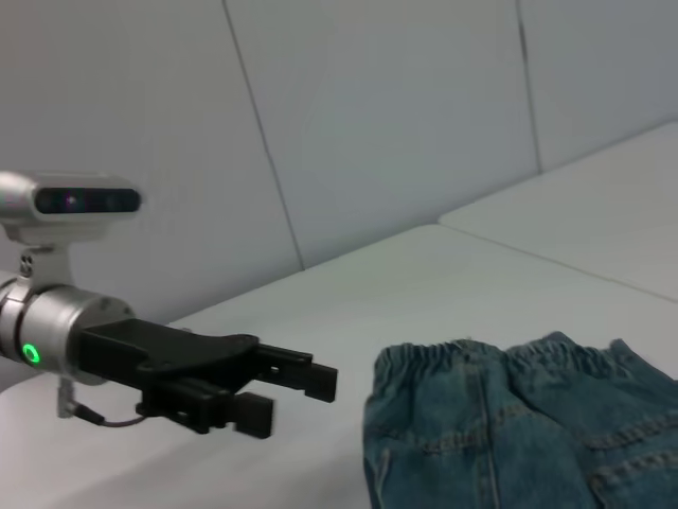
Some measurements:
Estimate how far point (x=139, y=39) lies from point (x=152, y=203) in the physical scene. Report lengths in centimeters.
19cm.
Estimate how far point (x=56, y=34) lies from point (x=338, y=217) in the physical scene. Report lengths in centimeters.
40cm.
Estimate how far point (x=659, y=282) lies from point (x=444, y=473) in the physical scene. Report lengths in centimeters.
32cm.
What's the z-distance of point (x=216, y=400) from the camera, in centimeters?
34cm.
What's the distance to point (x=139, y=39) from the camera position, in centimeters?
74cm.
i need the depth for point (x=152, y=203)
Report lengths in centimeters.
80cm.
